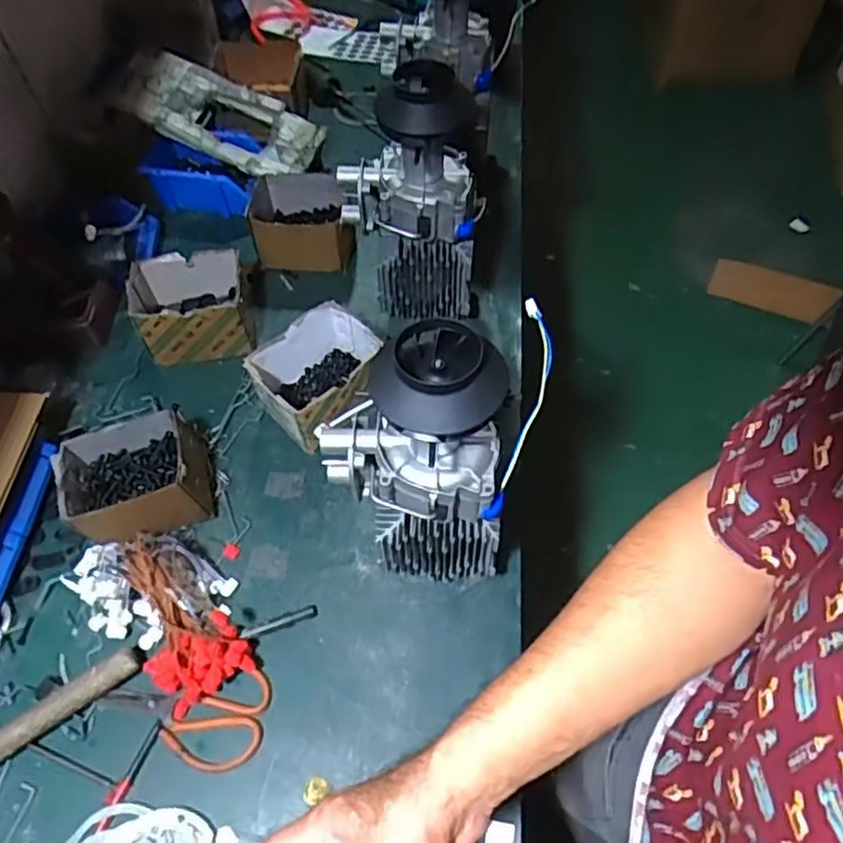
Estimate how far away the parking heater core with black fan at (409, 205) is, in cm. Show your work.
Edge pixels: (403, 61), (423, 319)
Real span ≈ 30.8 cm
Span in pixels = √((423 − 403)² + (319 − 61)²) = 259 px
Focal length ≈ 670 px
Distance = focal length × real span ÷ span in pixels = 670 × 30.8 ÷ 259 = 79.7 cm
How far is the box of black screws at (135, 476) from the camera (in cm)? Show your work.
Edge pixels: (57, 500), (213, 458)
Real span ≈ 18.4 cm
Span in pixels = √((213 − 57)² + (500 − 458)²) = 162 px
Distance = focal length × real span ÷ span in pixels = 670 × 18.4 ÷ 162 = 76.1 cm
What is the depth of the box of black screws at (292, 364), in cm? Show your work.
Edge pixels: (270, 417), (365, 324)
Real span ≈ 16.4 cm
Span in pixels = √((365 − 270)² + (417 − 324)²) = 133 px
Distance = focal length × real span ÷ span in pixels = 670 × 16.4 ÷ 133 = 82.6 cm
